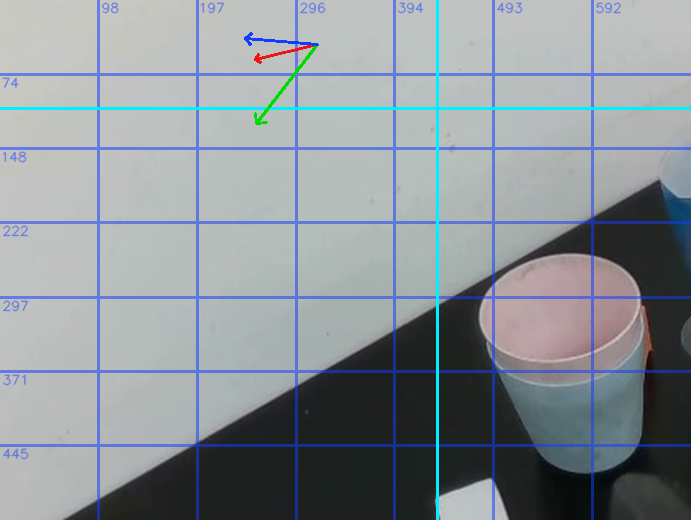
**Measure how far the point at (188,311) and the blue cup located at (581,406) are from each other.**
Roughly 25.6 centimeters.

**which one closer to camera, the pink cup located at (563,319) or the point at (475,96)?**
The pink cup located at (563,319).

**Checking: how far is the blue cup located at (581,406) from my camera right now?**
Roughly 51.8 centimeters.

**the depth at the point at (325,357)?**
Roughly 70.8 centimeters.

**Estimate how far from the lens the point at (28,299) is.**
Roughly 58.6 centimeters.

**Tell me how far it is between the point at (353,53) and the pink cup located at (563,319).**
Roughly 19.8 centimeters.

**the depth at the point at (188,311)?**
Roughly 63.9 centimeters.

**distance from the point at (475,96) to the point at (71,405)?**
Roughly 32.7 centimeters.

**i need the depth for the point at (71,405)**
Roughly 63.5 centimeters.

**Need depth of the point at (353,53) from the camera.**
Roughly 60.2 centimeters.

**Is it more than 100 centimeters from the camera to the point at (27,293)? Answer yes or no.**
No.

